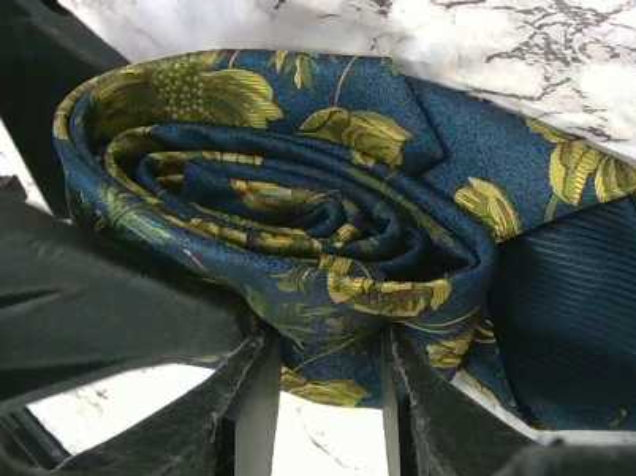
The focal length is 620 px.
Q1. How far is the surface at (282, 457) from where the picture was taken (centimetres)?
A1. 23.0 cm

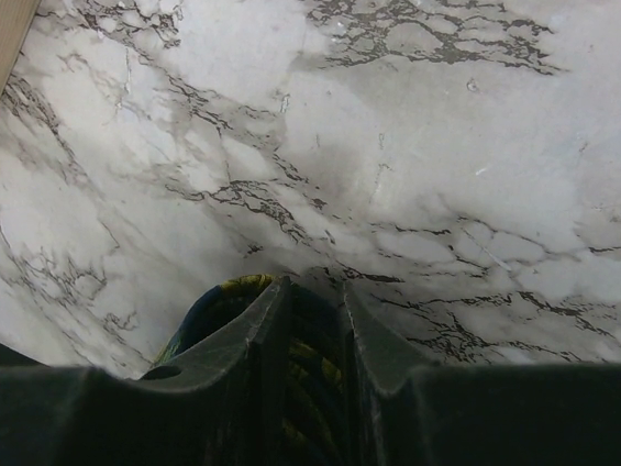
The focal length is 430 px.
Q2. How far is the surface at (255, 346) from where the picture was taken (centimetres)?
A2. 9.8 cm

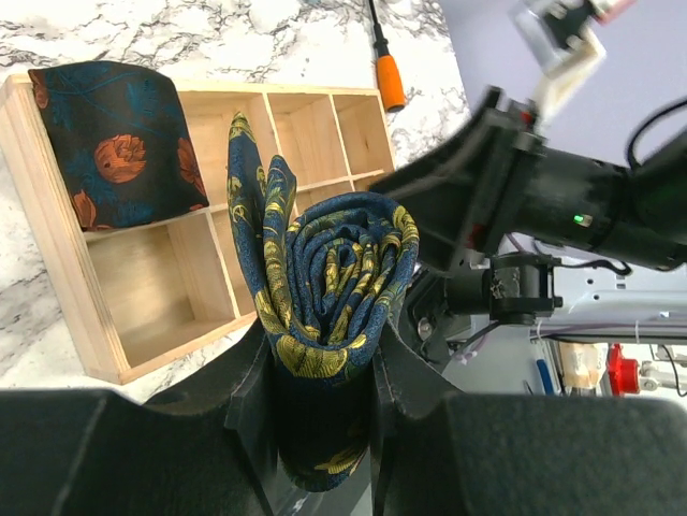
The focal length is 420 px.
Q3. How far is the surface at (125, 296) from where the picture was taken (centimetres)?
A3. 27.4 cm

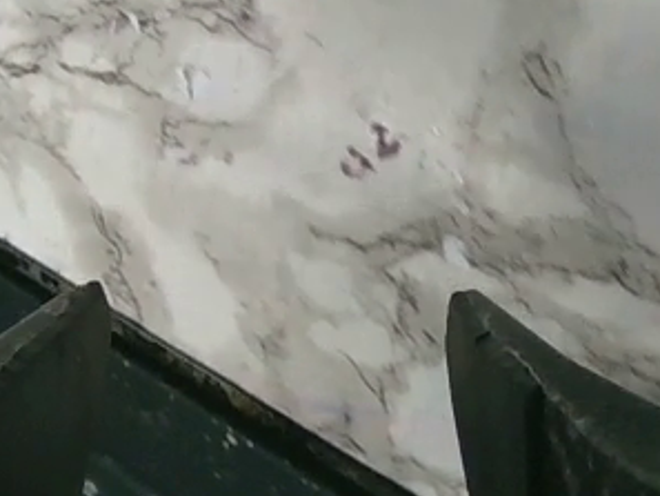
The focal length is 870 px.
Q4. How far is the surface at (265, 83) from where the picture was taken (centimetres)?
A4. 24.7 cm

